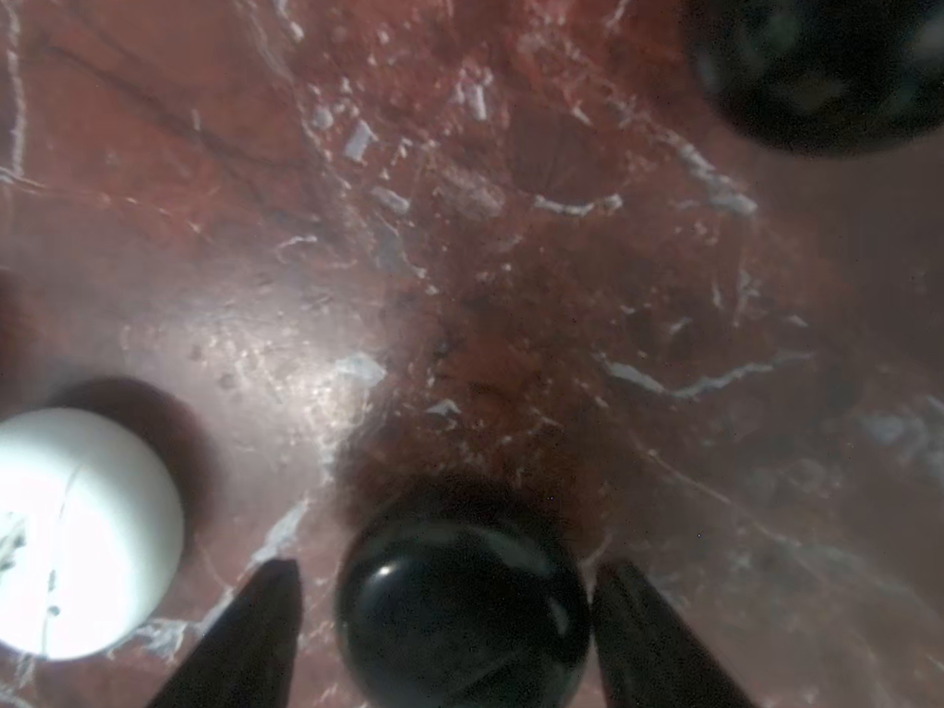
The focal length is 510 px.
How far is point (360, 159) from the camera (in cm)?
9.9
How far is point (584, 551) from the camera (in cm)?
10.8
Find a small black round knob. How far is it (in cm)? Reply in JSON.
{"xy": [463, 595], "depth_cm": 9.1}
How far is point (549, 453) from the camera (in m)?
0.105
